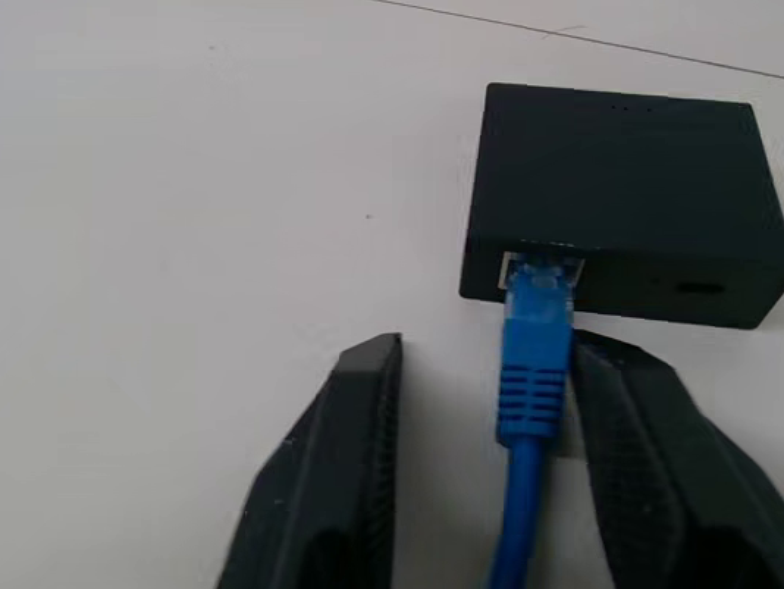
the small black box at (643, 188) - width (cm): 5.4
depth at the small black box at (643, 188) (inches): 4.1
